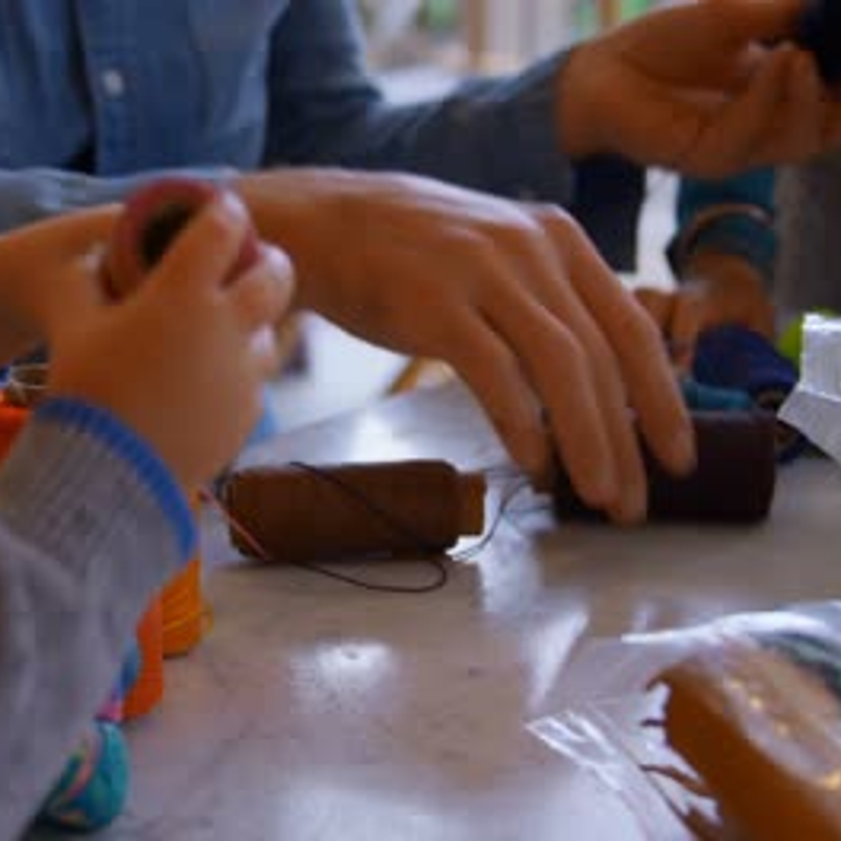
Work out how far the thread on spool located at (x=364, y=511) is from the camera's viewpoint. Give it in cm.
It's 75.9 centimeters away.
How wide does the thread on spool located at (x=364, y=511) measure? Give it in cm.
I'd estimate 4.0 centimeters.
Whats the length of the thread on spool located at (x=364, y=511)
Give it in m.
I make the thread on spool located at (x=364, y=511) about 0.100 meters.
